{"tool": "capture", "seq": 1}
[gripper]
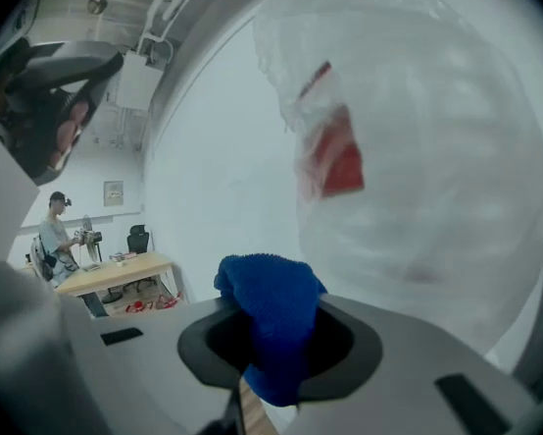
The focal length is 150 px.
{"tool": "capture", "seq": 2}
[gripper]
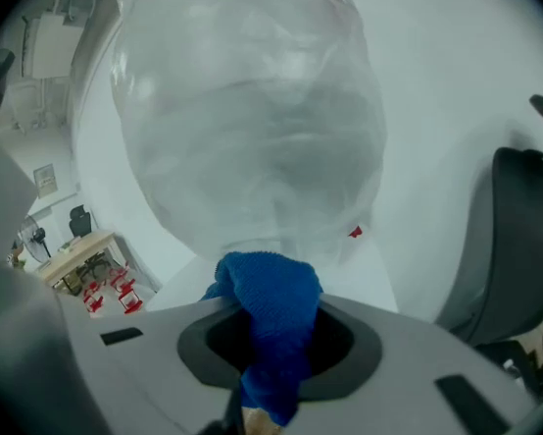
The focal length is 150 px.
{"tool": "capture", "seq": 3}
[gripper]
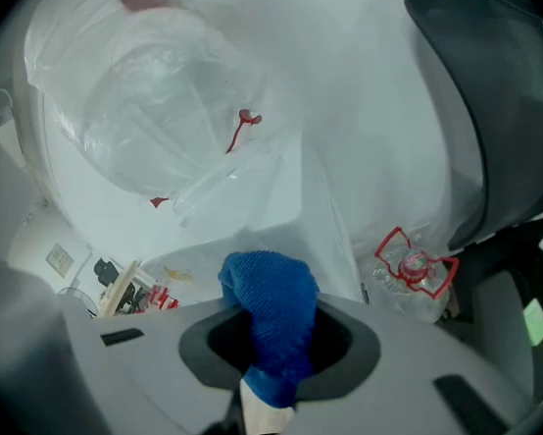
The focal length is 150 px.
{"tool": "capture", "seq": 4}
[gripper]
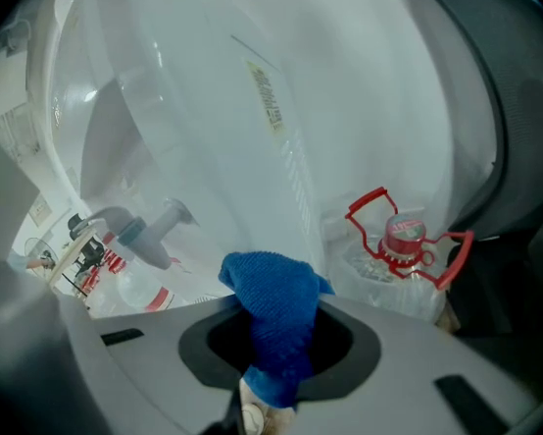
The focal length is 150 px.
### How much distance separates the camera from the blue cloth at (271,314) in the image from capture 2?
6.8 cm

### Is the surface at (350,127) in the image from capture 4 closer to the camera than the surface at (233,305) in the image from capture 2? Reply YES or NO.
NO

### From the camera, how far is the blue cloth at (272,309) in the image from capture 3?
6.9 cm

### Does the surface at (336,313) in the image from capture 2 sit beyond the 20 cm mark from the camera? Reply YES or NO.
NO

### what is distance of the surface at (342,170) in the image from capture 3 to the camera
30.5 cm

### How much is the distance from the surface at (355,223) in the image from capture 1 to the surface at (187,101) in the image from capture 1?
131.9 cm

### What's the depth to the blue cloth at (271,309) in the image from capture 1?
7.1 cm

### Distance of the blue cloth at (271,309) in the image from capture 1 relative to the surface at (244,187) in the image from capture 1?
45.4 cm

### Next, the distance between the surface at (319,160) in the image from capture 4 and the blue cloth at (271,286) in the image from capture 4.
28.9 cm

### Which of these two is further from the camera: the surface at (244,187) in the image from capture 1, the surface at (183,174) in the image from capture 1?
the surface at (183,174) in the image from capture 1

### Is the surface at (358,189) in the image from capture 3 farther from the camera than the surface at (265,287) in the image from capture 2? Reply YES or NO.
YES

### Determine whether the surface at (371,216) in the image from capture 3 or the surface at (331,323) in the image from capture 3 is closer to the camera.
the surface at (331,323) in the image from capture 3

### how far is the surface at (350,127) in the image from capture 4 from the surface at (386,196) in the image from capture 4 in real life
14.9 cm

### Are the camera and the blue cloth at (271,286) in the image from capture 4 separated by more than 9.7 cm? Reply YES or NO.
NO

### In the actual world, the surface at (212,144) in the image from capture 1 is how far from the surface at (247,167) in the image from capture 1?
29.6 cm

